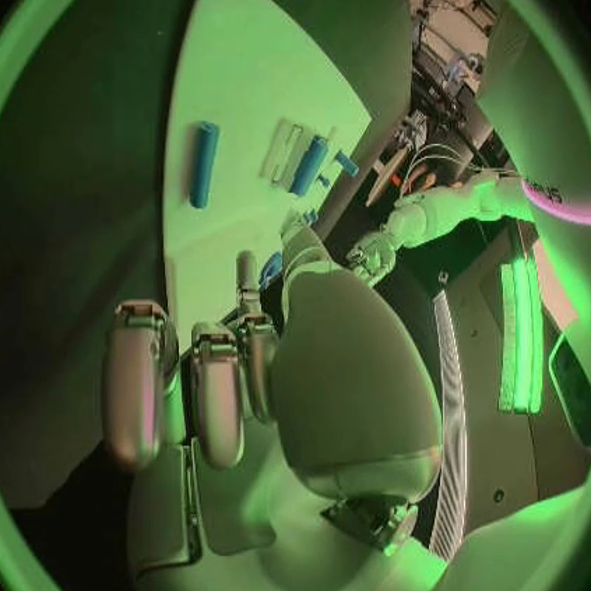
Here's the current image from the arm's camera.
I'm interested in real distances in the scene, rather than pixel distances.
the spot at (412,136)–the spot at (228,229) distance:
160.7 cm
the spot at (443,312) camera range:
232.5 cm
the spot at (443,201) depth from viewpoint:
39.2 cm
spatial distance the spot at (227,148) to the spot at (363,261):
35.6 cm
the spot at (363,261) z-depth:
41.3 cm
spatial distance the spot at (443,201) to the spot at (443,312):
269.1 cm
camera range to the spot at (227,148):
12.8 cm
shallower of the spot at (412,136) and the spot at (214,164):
the spot at (214,164)
